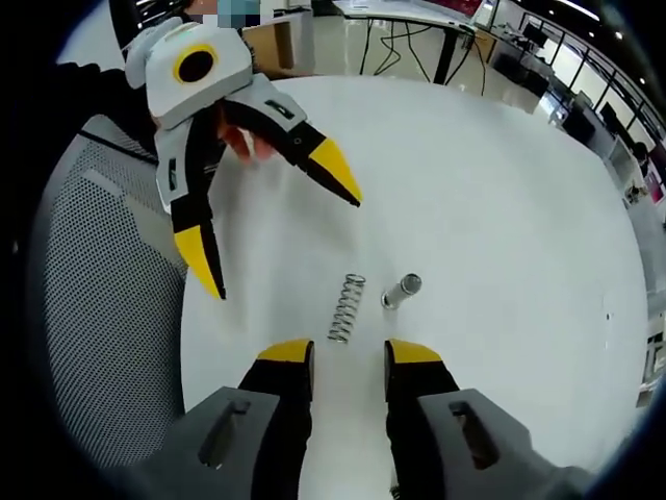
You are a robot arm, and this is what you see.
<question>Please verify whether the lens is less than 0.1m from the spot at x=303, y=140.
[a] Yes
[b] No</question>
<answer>[b] No</answer>
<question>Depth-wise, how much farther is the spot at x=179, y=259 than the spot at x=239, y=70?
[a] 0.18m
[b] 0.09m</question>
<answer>[b] 0.09m</answer>
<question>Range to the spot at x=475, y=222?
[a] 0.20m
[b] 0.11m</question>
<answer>[a] 0.20m</answer>
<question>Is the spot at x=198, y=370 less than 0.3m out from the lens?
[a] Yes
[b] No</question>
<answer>[a] Yes</answer>
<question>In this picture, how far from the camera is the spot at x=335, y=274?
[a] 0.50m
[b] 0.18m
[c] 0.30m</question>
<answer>[b] 0.18m</answer>
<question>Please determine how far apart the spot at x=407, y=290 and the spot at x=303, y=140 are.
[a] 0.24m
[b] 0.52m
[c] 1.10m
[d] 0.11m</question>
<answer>[d] 0.11m</answer>
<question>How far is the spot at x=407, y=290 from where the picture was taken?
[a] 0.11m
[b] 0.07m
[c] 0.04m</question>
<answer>[a] 0.11m</answer>
